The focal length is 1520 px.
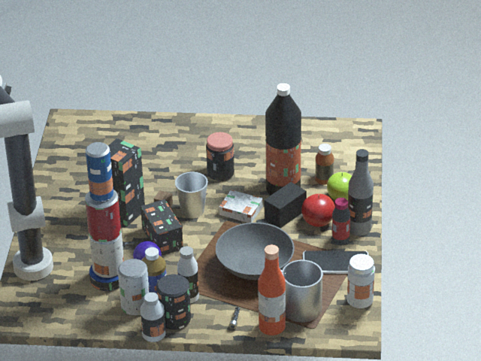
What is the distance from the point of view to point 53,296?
11.578 ft

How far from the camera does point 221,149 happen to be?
12.418 feet

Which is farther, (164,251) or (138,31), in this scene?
(138,31)

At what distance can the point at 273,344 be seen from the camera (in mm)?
3396

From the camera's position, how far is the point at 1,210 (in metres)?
5.12

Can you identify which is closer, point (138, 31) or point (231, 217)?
point (231, 217)

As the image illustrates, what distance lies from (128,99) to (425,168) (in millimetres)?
1139

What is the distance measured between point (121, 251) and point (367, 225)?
60.6cm

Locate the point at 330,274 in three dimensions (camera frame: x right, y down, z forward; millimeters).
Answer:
(211, 220, 3570)

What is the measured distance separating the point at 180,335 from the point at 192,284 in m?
0.12

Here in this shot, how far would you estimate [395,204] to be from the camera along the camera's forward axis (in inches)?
200.99

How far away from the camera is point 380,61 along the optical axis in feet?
18.93

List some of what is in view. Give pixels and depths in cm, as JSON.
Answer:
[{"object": "jar", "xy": [219, 156], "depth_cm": 379.6}, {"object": "bottle", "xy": [189, 271], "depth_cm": 343.9}]

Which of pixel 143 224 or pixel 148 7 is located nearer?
pixel 143 224

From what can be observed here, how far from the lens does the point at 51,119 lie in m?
4.07

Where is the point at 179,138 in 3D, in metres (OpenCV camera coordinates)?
(-0.159, -0.110, 3.994)

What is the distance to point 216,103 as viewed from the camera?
557.5cm

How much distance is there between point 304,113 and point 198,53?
0.56 metres
